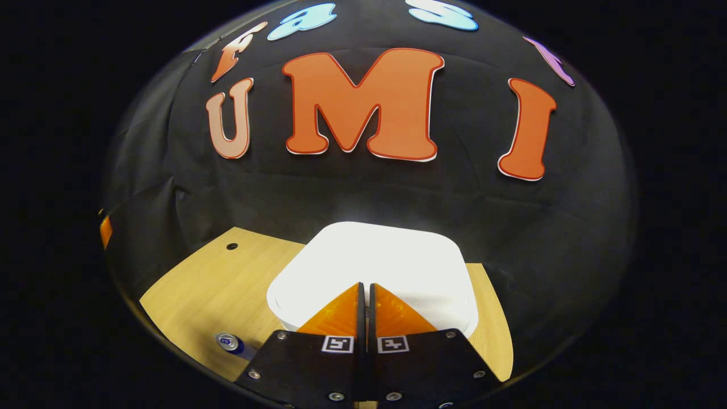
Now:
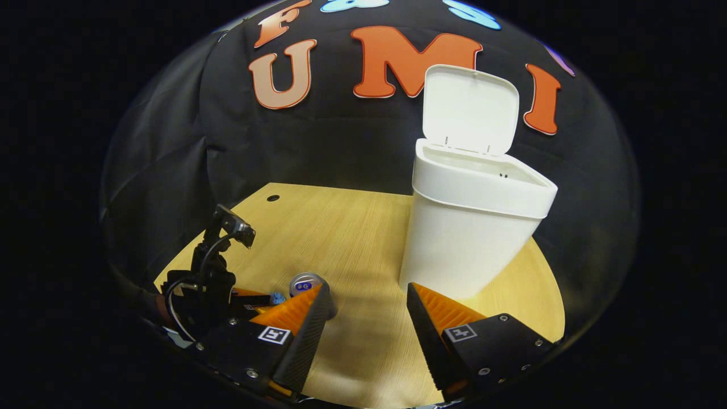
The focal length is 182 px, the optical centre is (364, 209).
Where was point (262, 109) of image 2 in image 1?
[218, 155]
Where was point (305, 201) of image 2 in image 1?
[256, 254]
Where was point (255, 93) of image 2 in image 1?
[211, 137]
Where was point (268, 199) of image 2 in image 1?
[227, 246]
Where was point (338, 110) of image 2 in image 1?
[277, 165]
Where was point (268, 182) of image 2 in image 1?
[232, 226]
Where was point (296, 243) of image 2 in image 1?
[239, 300]
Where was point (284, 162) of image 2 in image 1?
[241, 210]
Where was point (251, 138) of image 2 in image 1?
[214, 183]
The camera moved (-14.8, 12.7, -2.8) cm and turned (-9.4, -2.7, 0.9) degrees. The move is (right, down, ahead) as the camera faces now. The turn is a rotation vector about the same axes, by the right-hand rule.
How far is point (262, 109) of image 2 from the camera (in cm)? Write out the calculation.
In image 1: (218, 155)
Lens distortion: too large to triangulate
Estimated depth ≈ 50.3 cm
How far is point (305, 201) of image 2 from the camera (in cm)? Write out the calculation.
In image 1: (256, 254)
Lens distortion: too large to triangulate
Estimated depth ≈ 61.2 cm
